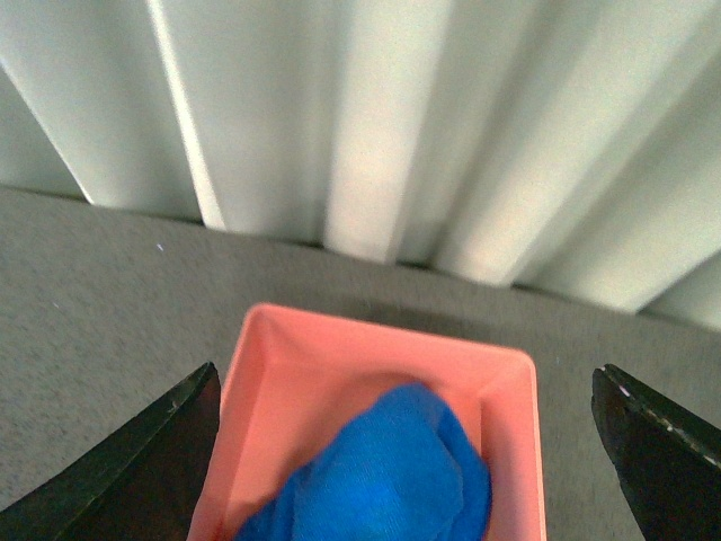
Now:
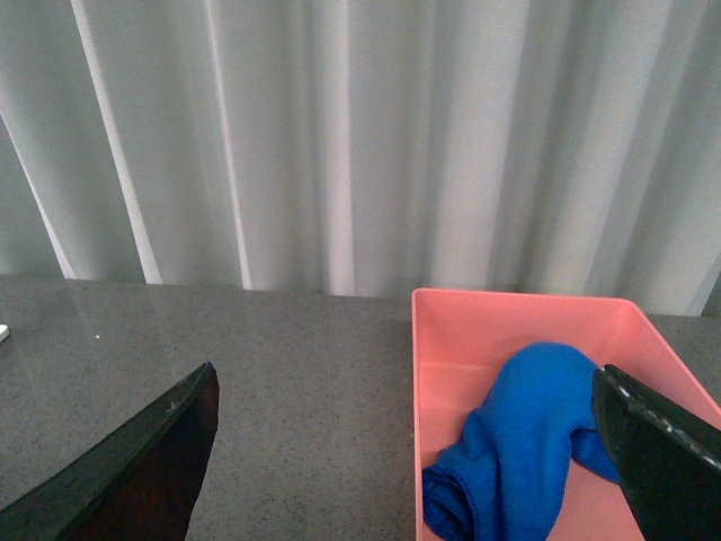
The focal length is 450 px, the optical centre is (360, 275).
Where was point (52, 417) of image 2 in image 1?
out of view
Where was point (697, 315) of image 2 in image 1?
hidden
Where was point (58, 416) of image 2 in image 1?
out of view
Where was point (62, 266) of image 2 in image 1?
out of view
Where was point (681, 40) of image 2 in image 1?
[701, 173]
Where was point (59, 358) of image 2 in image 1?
out of view
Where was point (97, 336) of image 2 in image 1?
out of view
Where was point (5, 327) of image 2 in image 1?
out of view
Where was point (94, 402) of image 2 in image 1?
out of view
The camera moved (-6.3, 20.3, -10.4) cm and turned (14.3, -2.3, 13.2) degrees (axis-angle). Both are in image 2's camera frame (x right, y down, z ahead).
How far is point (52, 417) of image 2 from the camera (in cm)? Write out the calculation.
Same point in image 1: out of view, so can't triangulate
Depth by eye ≈ 47.6 cm
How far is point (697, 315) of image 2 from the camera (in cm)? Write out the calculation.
Same point in image 1: hidden, so can't triangulate
Depth by eye ≈ 64.3 cm
